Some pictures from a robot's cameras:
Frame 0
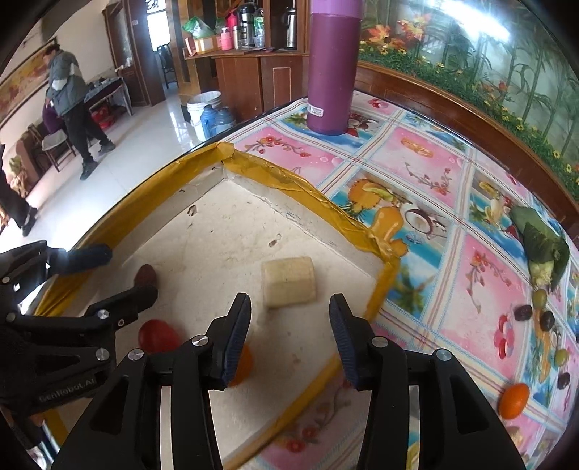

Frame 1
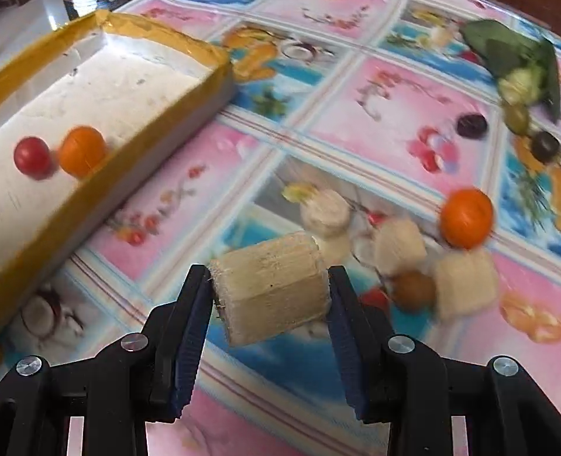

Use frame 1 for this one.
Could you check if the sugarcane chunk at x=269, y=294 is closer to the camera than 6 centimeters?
No
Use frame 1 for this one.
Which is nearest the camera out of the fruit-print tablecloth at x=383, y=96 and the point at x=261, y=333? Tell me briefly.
The point at x=261, y=333, it seems.
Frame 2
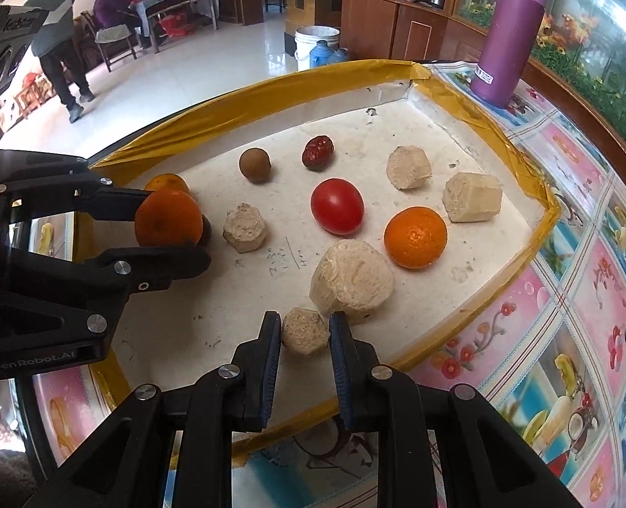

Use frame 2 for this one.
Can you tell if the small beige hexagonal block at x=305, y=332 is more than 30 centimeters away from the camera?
No
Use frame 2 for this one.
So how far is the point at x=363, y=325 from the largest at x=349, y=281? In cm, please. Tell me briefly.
Looks like 3.3 centimeters.
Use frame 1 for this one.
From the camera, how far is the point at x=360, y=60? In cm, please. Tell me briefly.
I'd say 29.7 centimeters.
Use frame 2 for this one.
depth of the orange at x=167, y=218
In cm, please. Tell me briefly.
The depth is 11.7 centimeters.
